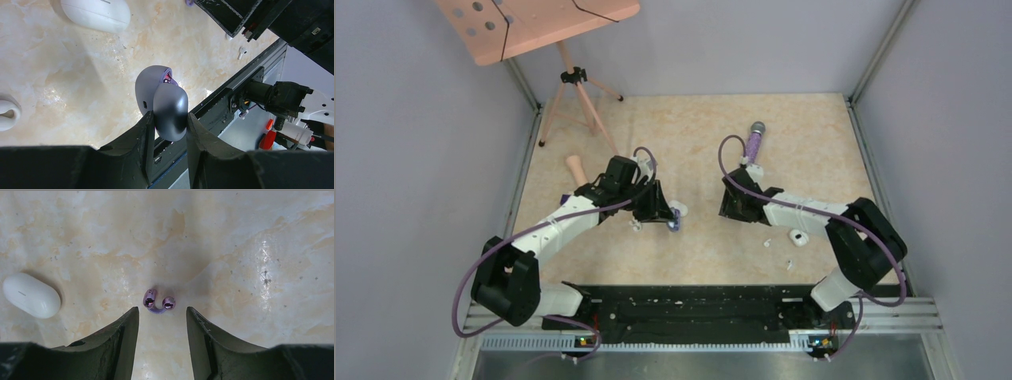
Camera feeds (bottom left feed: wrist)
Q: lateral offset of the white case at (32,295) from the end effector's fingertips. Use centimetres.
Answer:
14.0 cm left.
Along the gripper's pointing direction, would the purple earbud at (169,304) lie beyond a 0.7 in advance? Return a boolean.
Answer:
False
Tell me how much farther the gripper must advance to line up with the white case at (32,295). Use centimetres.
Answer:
Approximately 2.9 cm.
